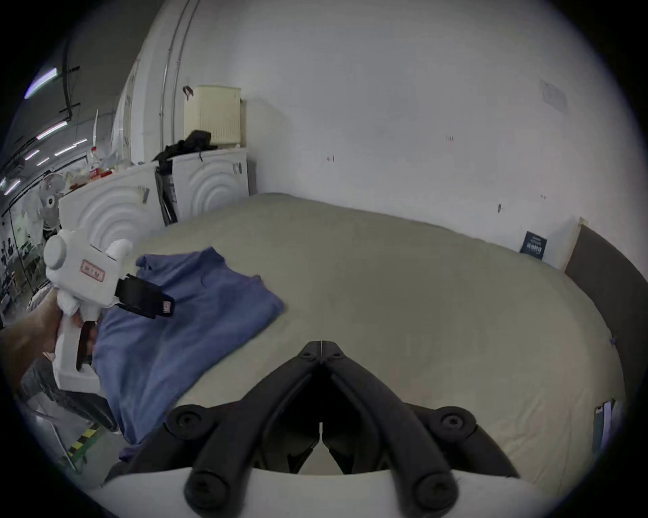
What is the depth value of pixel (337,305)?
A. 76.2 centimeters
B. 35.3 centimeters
B
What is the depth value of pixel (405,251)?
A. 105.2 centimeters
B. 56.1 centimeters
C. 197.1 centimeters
B
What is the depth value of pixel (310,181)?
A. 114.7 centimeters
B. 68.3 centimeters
A
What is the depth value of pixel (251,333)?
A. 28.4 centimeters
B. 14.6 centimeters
A
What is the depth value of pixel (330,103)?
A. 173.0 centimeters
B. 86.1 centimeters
B
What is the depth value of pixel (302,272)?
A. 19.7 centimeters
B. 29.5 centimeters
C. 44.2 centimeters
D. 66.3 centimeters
C
